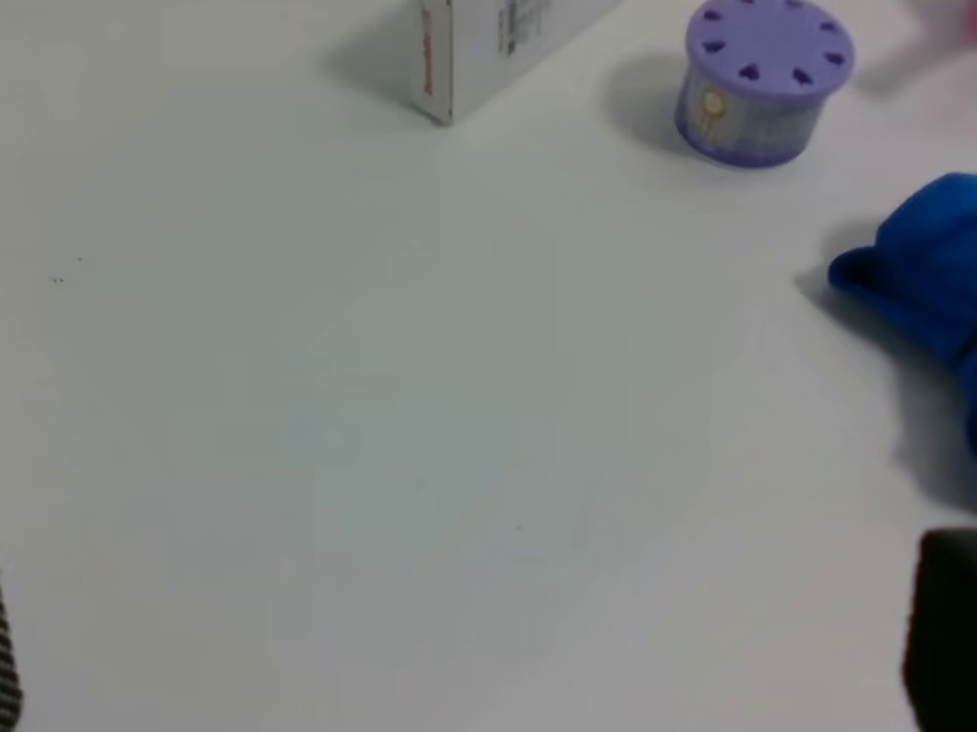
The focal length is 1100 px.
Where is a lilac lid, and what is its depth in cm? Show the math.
Position in the image: (765, 42)
Endpoints: (686, 35), (854, 56)
Size in pixels = sqrt((854 - 686)^2 + (56 - 35)^2) = 169 px
Physical size: about 7.4 cm
Distance from the camera = focal length * physical size / size in pixels = 1100 * 7.4 / 169 = 48.2 cm
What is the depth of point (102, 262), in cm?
48.2
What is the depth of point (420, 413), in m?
0.43
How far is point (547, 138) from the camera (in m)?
0.54
